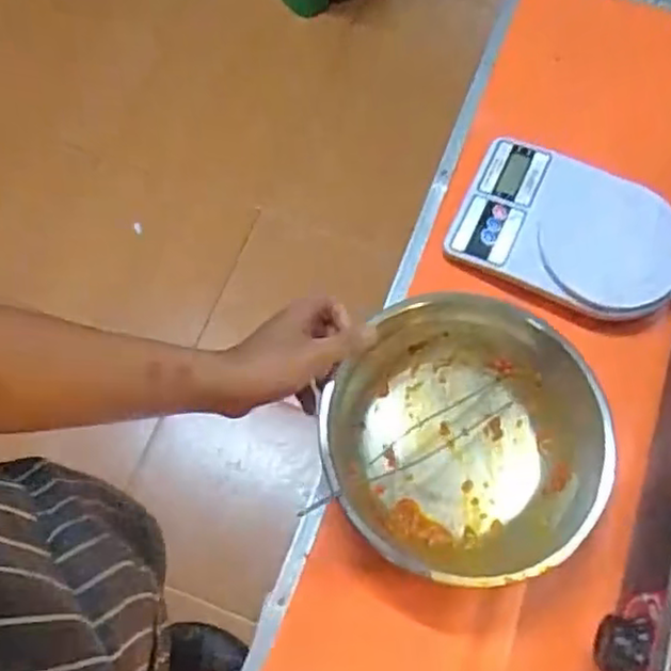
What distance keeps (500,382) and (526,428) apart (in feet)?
0.15

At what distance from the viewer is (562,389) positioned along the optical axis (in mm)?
650

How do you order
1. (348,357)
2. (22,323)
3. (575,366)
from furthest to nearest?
(575,366) > (348,357) > (22,323)

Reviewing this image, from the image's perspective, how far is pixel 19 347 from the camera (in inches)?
19.48

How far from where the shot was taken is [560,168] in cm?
74.5

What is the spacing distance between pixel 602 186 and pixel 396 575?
1.382ft

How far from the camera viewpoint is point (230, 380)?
1.825 feet

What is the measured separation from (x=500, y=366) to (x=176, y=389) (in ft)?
0.94

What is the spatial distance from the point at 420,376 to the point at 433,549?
151 mm

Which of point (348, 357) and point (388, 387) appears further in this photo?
point (388, 387)

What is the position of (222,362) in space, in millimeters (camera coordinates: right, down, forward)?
(-85, 20, 556)

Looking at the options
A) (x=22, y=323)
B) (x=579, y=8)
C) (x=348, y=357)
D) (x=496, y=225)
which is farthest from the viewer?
(x=579, y=8)

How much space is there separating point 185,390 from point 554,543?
0.991ft

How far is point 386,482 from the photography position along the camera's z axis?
25.16 inches

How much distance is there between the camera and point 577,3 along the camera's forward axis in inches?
34.70

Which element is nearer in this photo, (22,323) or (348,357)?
(22,323)

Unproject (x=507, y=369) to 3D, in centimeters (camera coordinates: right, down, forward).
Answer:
(15.3, 3.0, 65.9)

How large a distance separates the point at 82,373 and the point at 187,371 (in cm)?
7.3

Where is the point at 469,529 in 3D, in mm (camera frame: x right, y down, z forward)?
(115, 166, 637)

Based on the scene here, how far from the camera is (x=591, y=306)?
27.68 inches

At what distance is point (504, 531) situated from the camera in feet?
2.06

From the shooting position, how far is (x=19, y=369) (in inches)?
19.66

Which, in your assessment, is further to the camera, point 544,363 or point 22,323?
point 544,363
